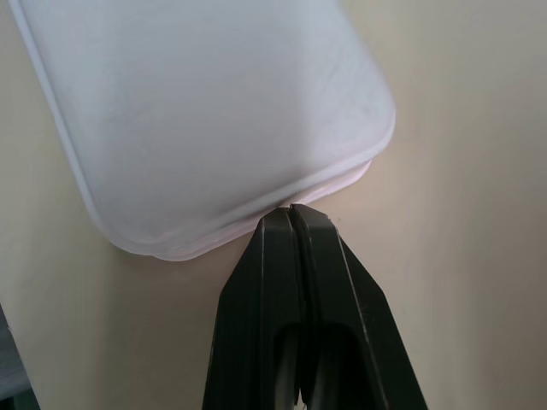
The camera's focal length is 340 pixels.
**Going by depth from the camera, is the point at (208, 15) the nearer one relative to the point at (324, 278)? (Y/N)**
N

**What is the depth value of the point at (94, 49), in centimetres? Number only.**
9.0

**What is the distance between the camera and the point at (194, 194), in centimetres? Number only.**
8.3

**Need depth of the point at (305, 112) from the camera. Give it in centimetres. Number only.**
8.9

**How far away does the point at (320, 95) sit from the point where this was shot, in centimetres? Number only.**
9.0

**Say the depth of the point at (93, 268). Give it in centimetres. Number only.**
9.4

